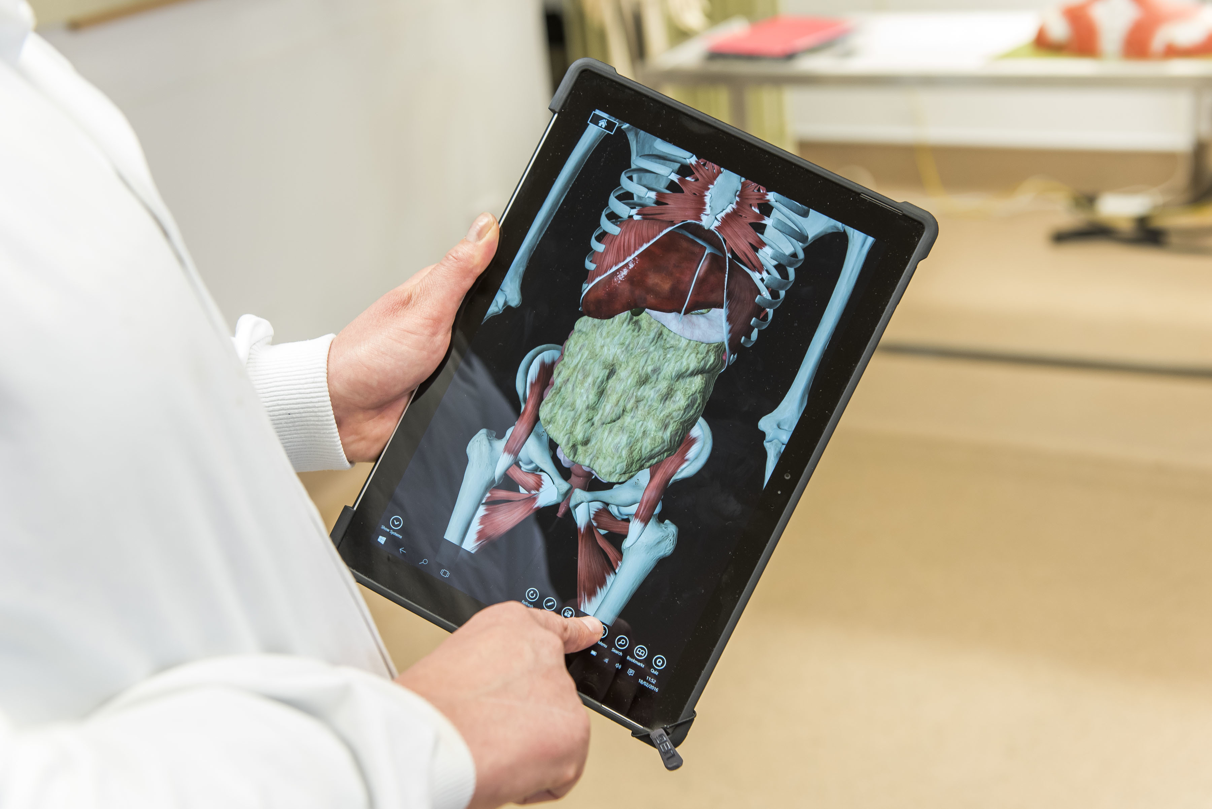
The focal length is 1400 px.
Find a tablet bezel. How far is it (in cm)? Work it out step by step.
Location: (808, 433)
Edges: (455, 626), (789, 156)
Span in pixels = sqrt((789 - 455)^2 + (626 - 156)^2) = 577 px
Physical span ≈ 30.0 cm
Distance from the camera = focal length * physical span / span in pixels = 1400 * 30.0 / 577 = 72.8 cm
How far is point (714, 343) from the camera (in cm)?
73.8
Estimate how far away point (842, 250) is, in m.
0.710
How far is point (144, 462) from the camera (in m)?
0.516
